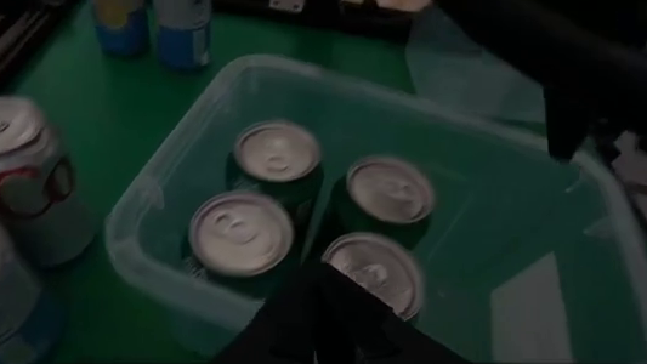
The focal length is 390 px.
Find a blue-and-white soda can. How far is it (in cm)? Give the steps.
Location: (180, 28)
Edge pixels: (158, 30), (210, 30)
Span in the image = 210 - 158 = 52 px
Real span ≈ 6.1 cm
Distance = focal length · real span / span in the image = 390 · 6.1 / 52 = 45.8 cm
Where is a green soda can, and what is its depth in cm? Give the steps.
Location: (239, 248)
Edge pixels: (190, 221), (298, 261)
Span in the image = √((298 - 190)² + (261 - 221)²) = 115 px
Real span ≈ 6.6 cm
Distance = focal length · real span / span in the image = 390 · 6.6 / 115 = 22.4 cm
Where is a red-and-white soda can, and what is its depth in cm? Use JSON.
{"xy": [7, 161], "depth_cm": 23.3}
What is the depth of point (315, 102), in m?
0.281
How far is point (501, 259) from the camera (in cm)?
28.3
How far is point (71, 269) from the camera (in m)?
0.322
